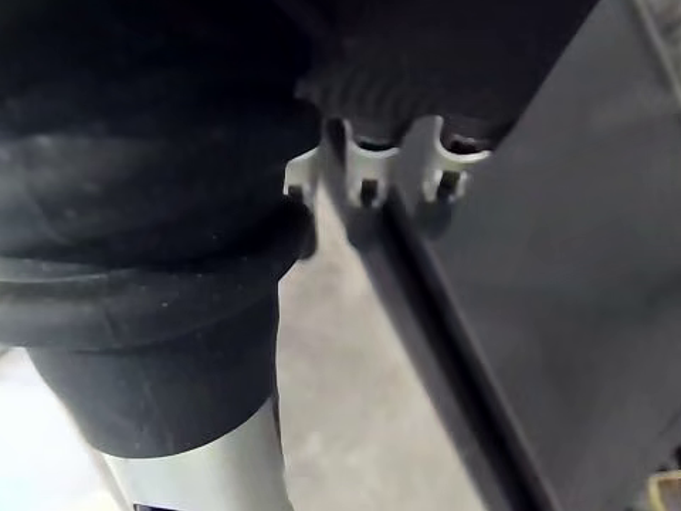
1. What is the distance between the camera and the surface at (656, 81)? (Unit: inches)
~13.7 inches
2. camera to the surface at (155, 491) distance pls
(Unit: inches)
~2.6 inches
3. Looking at this photo, what's the depth of the surface at (122, 462)? (Unit: inches)
~2.5 inches
